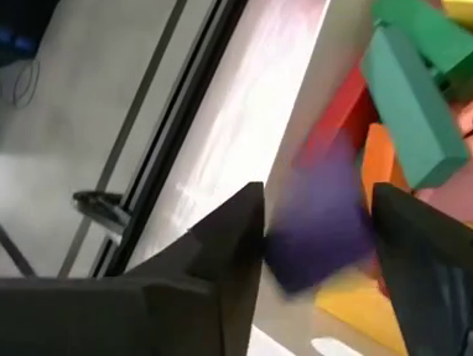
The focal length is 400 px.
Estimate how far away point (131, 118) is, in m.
1.77
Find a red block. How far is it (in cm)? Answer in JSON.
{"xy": [349, 115], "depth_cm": 20.3}
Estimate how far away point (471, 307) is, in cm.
5.9
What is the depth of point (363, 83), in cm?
20.8
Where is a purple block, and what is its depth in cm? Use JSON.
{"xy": [318, 240], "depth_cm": 9.1}
